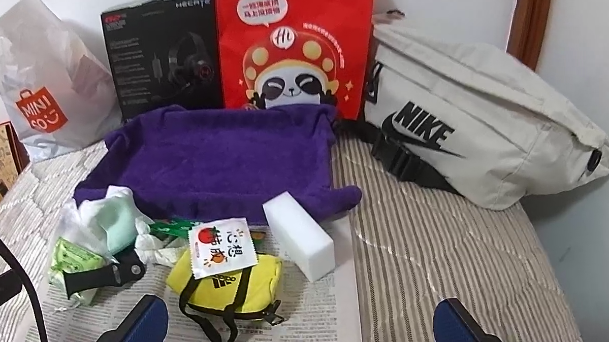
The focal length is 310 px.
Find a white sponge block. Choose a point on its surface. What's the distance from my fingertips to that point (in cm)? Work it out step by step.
Where the fingertips would meet: pixel (304, 295), depth ≈ 12.9 cm
White sponge block: pixel (298, 233), depth ≈ 28.3 cm
Ahead = object depth - fingertip depth = 28.3 - 12.9 = 15.4 cm
Right of the fingertips ≈ -0.4 cm
Down from the fingertips ≈ -1.4 cm
Total distance = √(ahead² + right² + down²) = √(15.4² + (-0.4)² + (-1.4)²) = 15.5 cm
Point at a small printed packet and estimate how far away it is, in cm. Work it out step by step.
Location: (222, 245)
Opposite edges: (190, 253), (252, 239)
Size in the image = √((252 - 190)² + (253 - 239)²) = 64 px
Physical size ≈ 6.3 cm
Distance from the camera = focal length · physical size / size in the image = 310 · 6.3 / 64 = 30.5 cm
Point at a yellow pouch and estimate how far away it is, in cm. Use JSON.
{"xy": [233, 295], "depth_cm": 27.0}
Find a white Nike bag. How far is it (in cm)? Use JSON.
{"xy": [490, 135], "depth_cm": 32.5}
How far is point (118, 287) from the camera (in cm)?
29.0
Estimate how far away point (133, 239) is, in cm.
30.1
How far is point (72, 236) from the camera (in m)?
0.290
